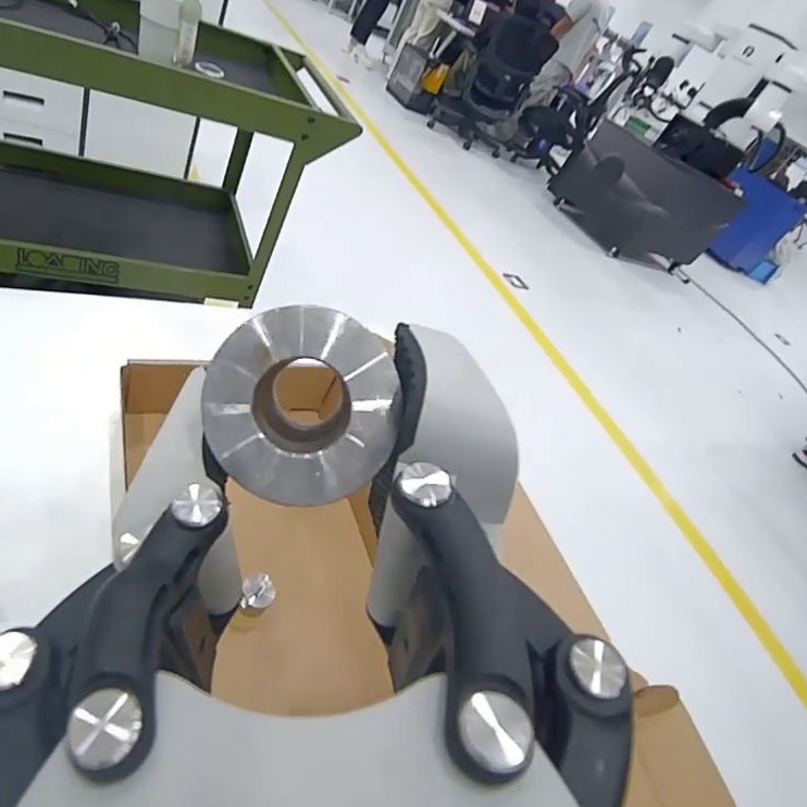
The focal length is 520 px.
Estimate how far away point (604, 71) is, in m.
4.230
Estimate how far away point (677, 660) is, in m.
1.269
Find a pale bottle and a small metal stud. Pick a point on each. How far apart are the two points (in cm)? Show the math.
Pale bottle: pixel (170, 8), depth ≈ 71.1 cm
Small metal stud: pixel (257, 590), depth ≈ 37.2 cm
Offset across the image ≈ 68.9 cm
Depth offset = 71.1 − 37.2 = 33.9 cm
Straight-line distance = √(offset across the image² + depth offset²) = √(68.9² + 33.9²) = 76.8 cm
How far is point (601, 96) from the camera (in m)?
3.861
